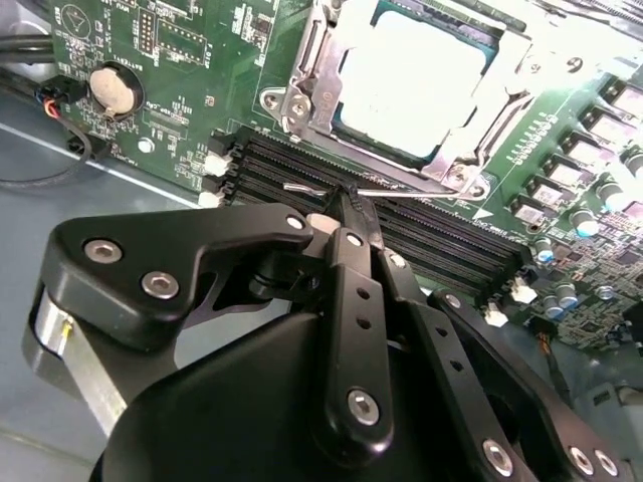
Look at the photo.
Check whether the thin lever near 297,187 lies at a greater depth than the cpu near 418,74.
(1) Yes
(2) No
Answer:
(1) Yes
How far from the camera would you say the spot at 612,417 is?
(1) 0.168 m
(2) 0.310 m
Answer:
(1) 0.168 m
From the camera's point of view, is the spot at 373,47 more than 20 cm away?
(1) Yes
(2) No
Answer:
(2) No
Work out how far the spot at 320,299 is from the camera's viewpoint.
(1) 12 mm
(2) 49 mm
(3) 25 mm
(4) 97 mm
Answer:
(4) 97 mm
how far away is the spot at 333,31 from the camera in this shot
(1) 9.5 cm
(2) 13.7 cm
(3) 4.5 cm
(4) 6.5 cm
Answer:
(2) 13.7 cm
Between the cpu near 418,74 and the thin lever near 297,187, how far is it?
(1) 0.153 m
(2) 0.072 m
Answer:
(2) 0.072 m
